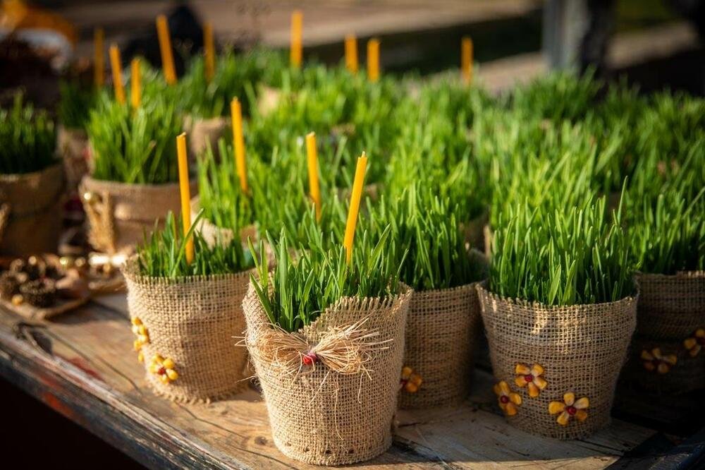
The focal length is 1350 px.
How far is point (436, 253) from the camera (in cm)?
94.7
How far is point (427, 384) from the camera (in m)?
0.97
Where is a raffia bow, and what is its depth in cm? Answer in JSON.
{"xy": [326, 352], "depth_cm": 85.3}
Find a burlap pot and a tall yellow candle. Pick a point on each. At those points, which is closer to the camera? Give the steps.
Burlap pot: pixel (329, 394), depth ≈ 87.1 cm
Tall yellow candle: pixel (185, 193), depth ≈ 97.1 cm
Comparison: 87.1 < 97.1
Answer: burlap pot
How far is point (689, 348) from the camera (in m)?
0.97
